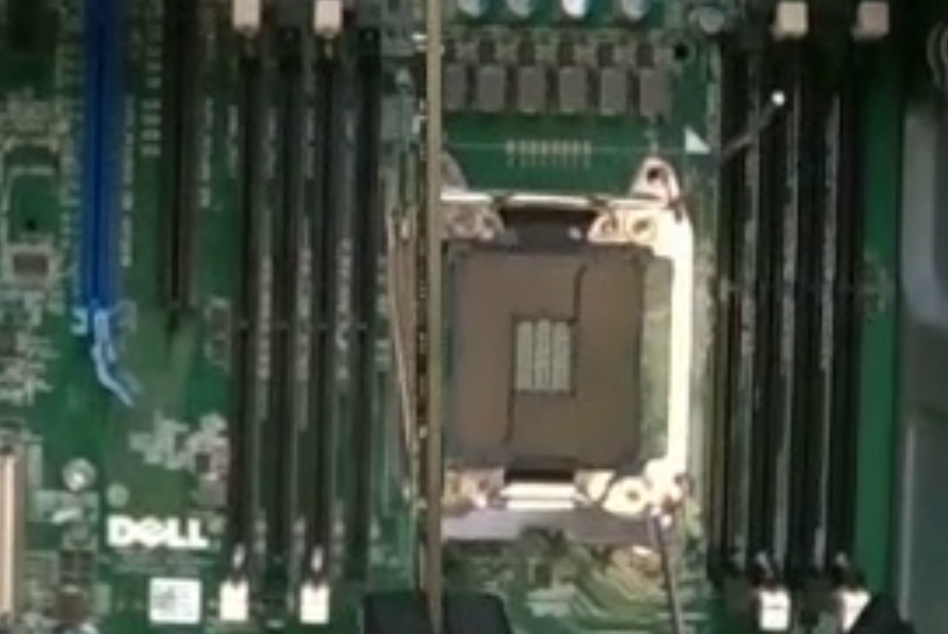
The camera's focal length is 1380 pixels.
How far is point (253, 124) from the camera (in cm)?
36.6
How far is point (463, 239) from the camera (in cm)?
36.3
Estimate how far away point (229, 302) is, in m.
0.368
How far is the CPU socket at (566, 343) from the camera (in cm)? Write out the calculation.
True size ~ 8.7 cm
Endpoints: (566, 197), (566, 530)
Apparent size = 530 - 197 = 333 px
Depth = focal length * true size / apparent size = 1380 * 8.7 / 333 = 36.1 cm
